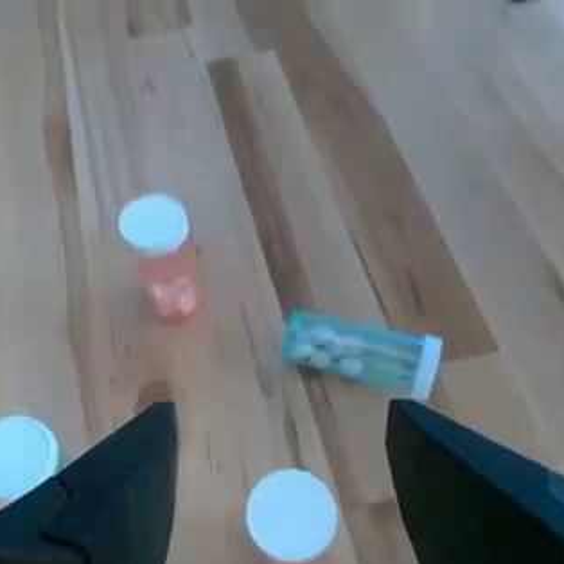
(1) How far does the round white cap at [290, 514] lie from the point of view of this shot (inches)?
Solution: 6.6 inches
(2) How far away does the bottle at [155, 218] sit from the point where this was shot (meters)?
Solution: 0.225 meters
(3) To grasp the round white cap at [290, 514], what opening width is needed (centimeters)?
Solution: 2.6 centimeters
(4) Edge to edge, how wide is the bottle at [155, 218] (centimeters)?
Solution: 2.4 centimeters
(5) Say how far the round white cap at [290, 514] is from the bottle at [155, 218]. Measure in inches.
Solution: 4.8 inches
